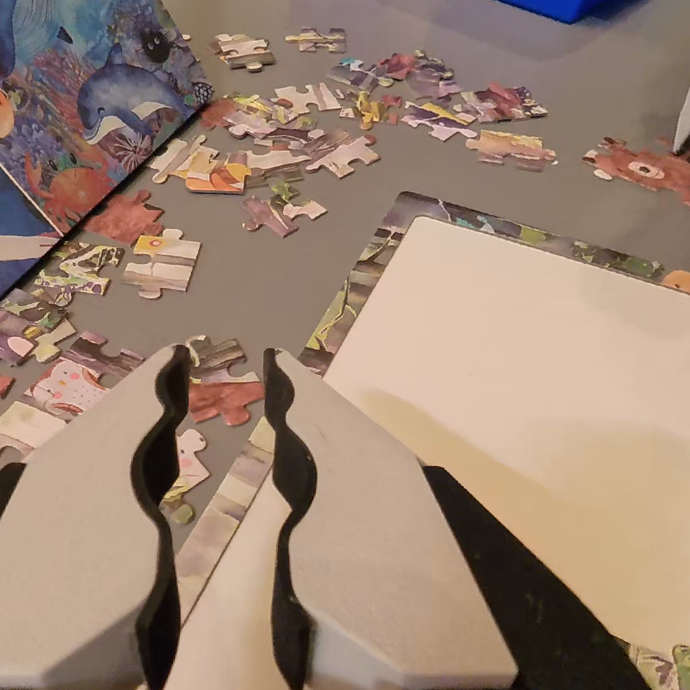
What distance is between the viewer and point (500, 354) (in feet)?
0.841

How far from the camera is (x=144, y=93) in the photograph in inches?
12.35

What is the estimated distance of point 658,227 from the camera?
1.075 feet

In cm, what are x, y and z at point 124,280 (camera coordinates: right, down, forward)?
(-10.5, -2.9, 25.4)

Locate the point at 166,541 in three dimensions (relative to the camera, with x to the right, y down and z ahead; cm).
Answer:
(-2.6, 2.9, 7.5)

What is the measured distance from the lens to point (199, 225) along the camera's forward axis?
287 mm

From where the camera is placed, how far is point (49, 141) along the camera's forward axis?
262 mm

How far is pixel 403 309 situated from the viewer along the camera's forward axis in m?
0.267

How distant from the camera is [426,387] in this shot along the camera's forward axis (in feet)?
0.783

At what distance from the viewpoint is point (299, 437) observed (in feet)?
0.334

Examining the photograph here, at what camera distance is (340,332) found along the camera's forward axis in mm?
252
